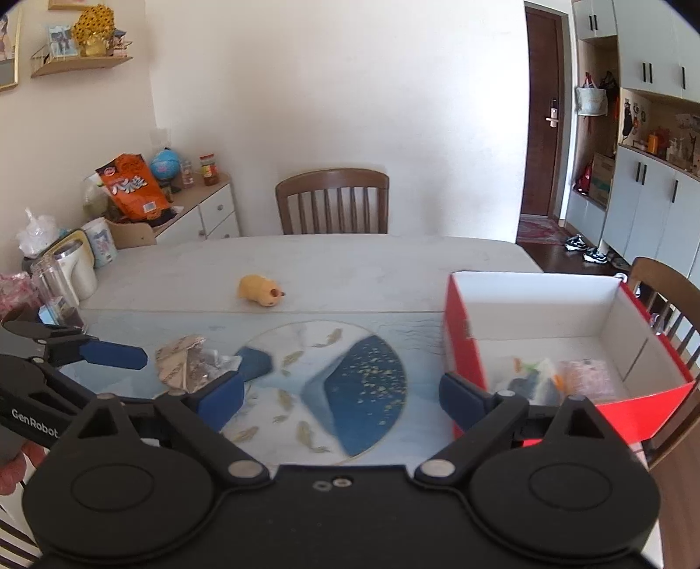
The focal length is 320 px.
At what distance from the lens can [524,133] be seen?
107.1cm

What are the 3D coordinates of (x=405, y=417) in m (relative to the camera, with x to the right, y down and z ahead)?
(0.071, 0.133, 0.345)

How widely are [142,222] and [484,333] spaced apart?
0.967m

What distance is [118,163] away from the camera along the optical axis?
70.2cm

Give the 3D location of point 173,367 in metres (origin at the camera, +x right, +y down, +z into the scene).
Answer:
(-0.204, 0.083, 0.349)

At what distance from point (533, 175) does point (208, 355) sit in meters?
3.211

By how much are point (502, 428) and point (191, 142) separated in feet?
5.093

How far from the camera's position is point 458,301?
0.343m

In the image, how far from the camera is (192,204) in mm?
1081

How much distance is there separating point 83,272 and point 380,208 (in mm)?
1078

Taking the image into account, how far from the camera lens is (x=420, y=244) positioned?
69.1 centimetres

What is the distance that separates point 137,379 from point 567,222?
11.055 ft

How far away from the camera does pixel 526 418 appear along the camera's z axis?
7.8 centimetres

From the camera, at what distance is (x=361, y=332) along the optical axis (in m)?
0.471

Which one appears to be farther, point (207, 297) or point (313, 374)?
point (207, 297)

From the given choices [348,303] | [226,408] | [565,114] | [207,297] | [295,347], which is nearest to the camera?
[226,408]

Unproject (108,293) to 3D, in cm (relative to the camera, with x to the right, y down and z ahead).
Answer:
(-55.1, -1.3, 62.5)

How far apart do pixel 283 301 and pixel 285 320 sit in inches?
2.15

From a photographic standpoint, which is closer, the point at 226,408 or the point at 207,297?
the point at 226,408

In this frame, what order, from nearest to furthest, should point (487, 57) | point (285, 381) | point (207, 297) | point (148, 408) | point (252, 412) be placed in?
point (148, 408)
point (252, 412)
point (285, 381)
point (207, 297)
point (487, 57)

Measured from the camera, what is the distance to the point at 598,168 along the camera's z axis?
73.76 inches

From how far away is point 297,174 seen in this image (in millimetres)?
1302

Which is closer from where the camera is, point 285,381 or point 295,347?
point 285,381
